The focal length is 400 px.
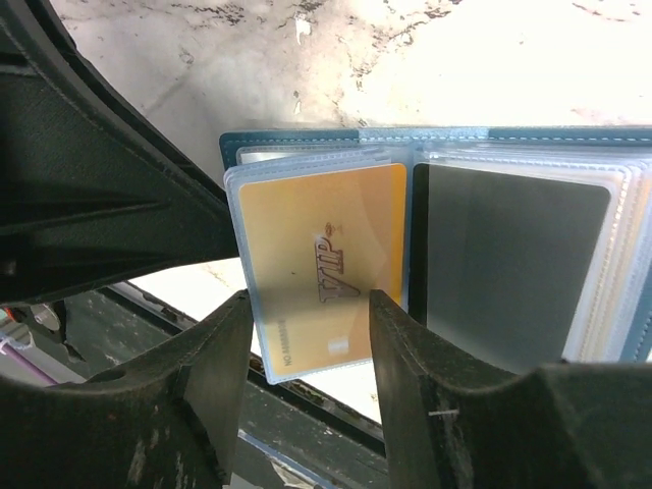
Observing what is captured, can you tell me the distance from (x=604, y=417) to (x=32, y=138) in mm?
131

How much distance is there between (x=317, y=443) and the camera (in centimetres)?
26.1

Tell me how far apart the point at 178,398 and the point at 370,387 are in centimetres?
15.5

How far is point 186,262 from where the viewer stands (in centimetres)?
14.2

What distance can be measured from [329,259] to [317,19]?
0.262ft

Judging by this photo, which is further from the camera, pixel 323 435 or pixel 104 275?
pixel 323 435

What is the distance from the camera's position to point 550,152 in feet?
0.37

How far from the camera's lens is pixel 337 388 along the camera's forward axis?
0.728 feet

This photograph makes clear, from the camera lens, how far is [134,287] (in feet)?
0.86

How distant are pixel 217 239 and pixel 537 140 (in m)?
0.11

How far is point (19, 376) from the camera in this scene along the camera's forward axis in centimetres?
41.4

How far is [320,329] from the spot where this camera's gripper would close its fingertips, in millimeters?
14

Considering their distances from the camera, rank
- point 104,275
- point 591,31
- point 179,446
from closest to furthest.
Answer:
point 179,446 → point 591,31 → point 104,275

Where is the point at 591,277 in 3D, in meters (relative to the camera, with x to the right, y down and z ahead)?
(0.077, 0.009, 0.116)

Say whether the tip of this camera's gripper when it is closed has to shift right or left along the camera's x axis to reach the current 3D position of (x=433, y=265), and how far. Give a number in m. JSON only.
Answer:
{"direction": "right", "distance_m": 0.043}

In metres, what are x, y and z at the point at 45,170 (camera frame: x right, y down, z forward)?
(-0.078, -0.021, 0.109)

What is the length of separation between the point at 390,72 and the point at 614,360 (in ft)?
0.39

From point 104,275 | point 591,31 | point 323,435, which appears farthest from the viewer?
point 323,435

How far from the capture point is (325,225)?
13.3 cm

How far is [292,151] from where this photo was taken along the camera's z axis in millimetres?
156

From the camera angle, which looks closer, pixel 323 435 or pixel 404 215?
pixel 404 215

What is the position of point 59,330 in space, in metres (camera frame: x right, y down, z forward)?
(-0.219, 0.067, 0.320)

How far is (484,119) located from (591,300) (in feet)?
0.21

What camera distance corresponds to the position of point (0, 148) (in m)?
0.10

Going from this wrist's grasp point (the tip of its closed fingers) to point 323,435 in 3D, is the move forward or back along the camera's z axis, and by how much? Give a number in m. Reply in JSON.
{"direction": "forward", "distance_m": 0.105}

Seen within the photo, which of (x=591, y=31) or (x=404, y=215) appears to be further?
(x=404, y=215)

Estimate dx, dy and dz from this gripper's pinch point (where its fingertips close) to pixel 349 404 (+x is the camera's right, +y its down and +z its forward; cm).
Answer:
(1.8, 7.0, 7.6)
